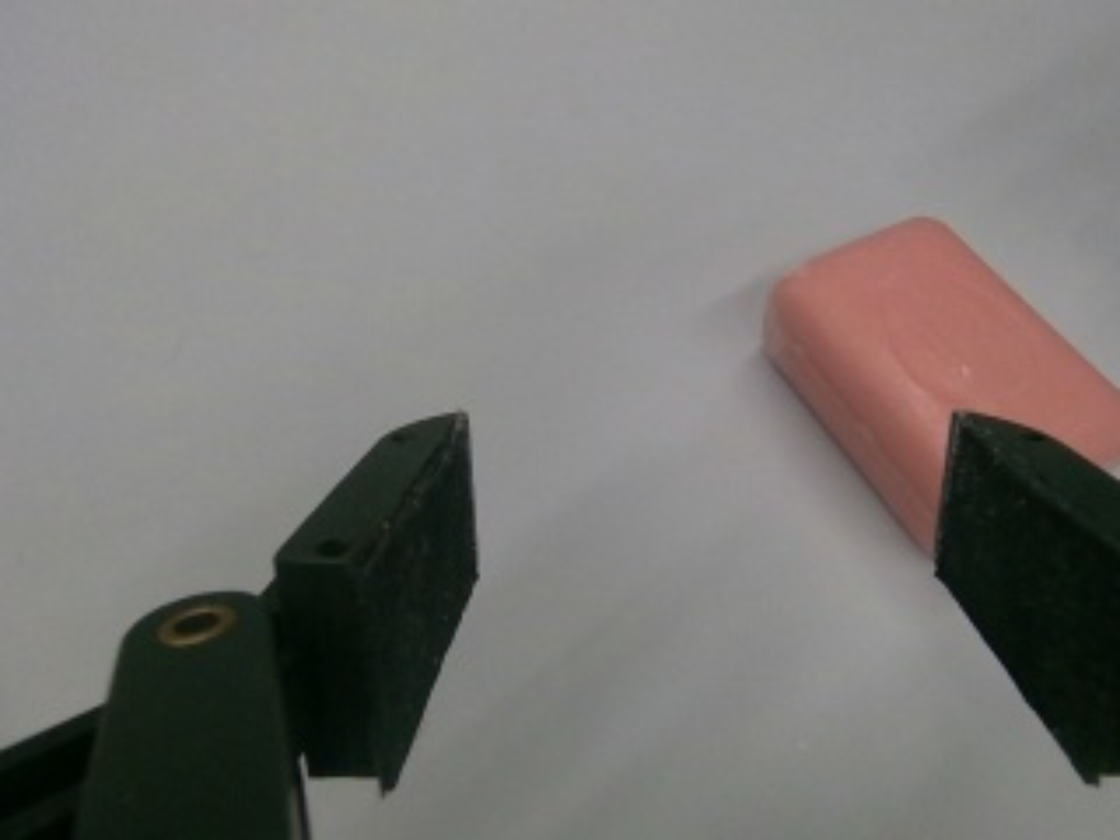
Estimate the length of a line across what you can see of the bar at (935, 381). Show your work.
Actual size ~ 5.5 cm
Endpoints: (847, 452), (1030, 306)
Size in pixels = sqrt((1030 - 847)**2 + (452 - 306)**2) = 234 px
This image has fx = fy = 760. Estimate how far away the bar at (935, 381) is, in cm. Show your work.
Distance = focal length * actual size / size in pixels = 760 * 5.5 / 234 = 17.9 cm
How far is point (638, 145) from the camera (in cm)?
24.2
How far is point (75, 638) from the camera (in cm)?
15.8
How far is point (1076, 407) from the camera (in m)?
0.162
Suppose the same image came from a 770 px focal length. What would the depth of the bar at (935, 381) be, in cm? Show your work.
Distance = focal length * actual size / size in pixels = 770 * 5.5 / 234 = 18.1 cm
